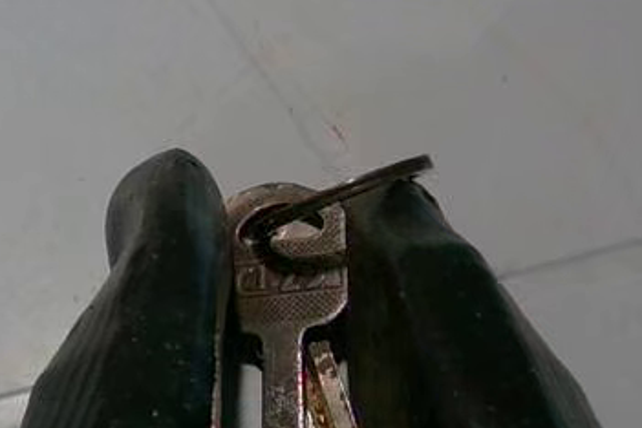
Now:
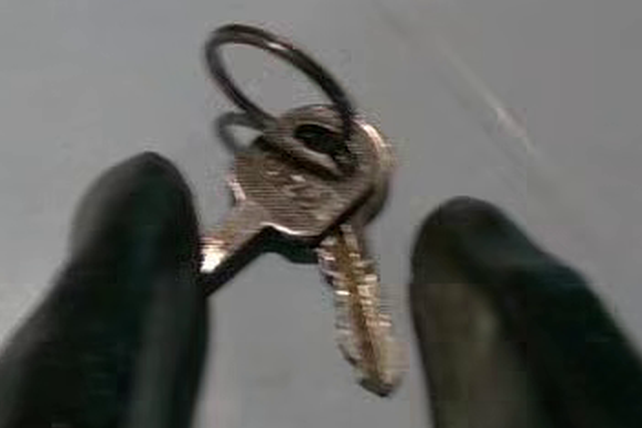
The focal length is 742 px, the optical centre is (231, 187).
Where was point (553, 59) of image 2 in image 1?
out of view
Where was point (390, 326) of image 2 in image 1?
moved
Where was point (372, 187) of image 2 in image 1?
moved
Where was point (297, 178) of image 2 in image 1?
moved
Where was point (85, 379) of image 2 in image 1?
on the gripper
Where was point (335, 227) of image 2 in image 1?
moved
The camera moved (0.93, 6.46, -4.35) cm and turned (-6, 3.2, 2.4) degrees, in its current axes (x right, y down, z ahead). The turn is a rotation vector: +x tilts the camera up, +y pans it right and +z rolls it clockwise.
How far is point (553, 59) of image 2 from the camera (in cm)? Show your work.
In image 1: out of view, so can't triangulate
Estimated depth ≈ 13.3 cm
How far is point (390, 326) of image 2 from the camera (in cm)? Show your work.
In image 1: it moved, so can't triangulate
Estimated depth ≈ 10.3 cm
